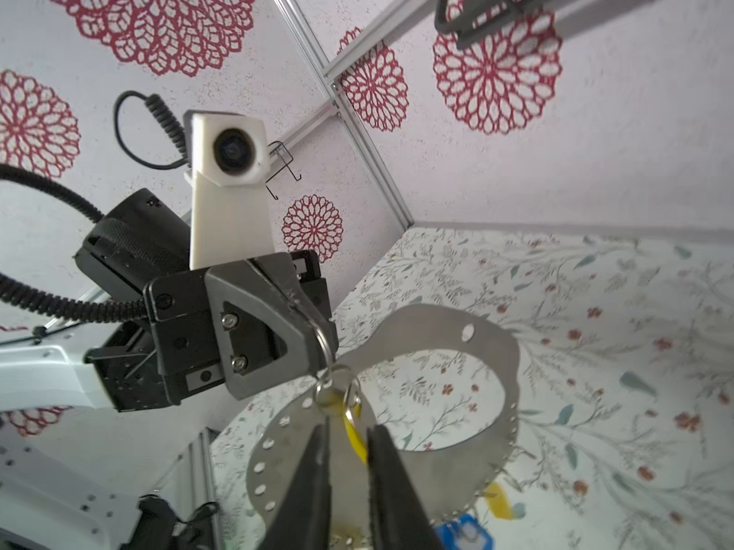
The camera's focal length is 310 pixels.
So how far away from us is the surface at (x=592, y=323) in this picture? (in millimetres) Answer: 407 mm
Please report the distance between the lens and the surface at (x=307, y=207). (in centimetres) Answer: 77.6 cm
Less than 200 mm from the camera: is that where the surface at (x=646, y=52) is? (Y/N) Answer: N
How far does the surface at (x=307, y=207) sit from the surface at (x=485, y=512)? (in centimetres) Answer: 65.4 cm
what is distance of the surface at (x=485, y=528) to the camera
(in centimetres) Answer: 31.9 cm
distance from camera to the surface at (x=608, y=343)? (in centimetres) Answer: 38.1 cm
